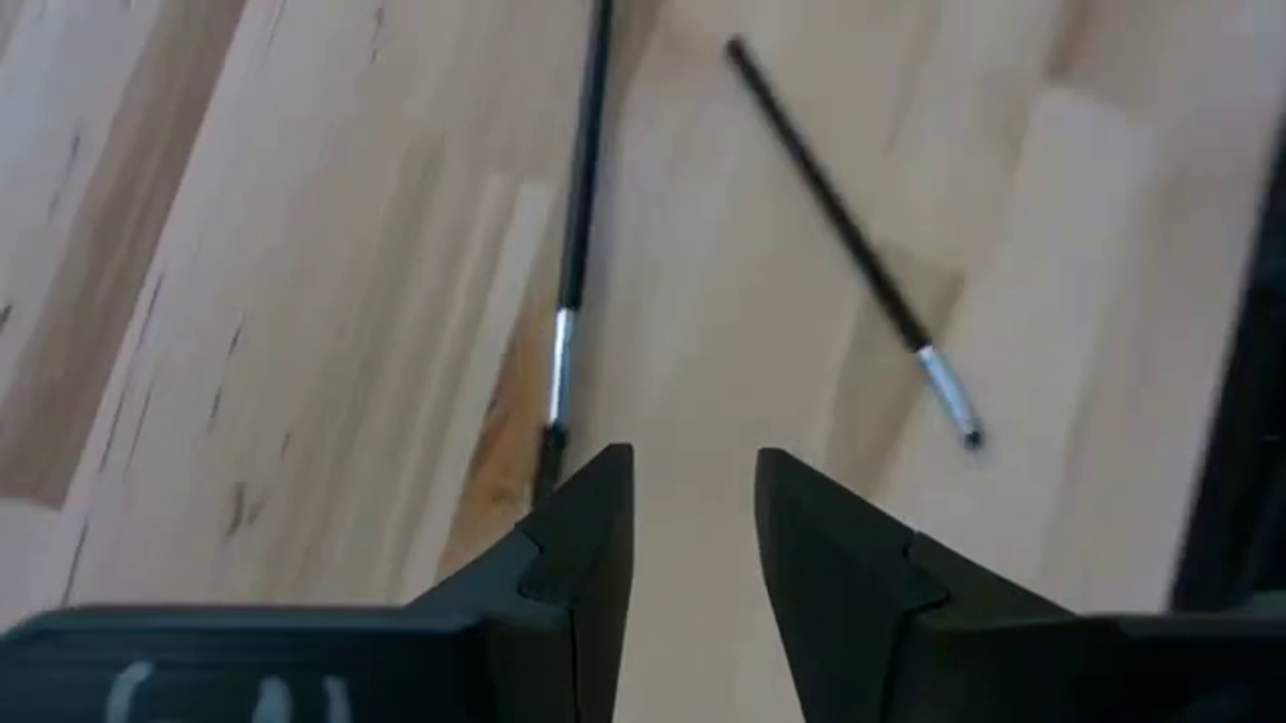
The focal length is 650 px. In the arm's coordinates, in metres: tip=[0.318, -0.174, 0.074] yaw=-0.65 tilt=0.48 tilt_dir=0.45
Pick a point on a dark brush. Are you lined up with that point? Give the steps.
Dark brush: pixel (577, 239)
Where the gripper would land: (626, 457)
Offset right in the picture ~ -0.014 m
Offset up in the picture ~ 0.058 m
Picture right, in the arm's axes = (cos(yaw), sin(yaw)) = (cos(-0.65), sin(-0.65)) = (0.796, -0.605)
Picture up, in the arm's axes = (-sin(yaw), cos(yaw)) = (0.605, 0.796)
Move = offset right * picture right + offset up * picture up = -0.014 * (0.796, -0.605) + 0.058 * (0.605, 0.796) = (0.024, 0.055) m
Goal = tip + move = (0.318, -0.174) + (0.024, 0.055) = (0.342, -0.119) m
Length of the move = sqrt(0.024**2 + 0.055**2) = 0.060 m
Lined up (within 0.02 m)? 0.060 >= 0.02, so no
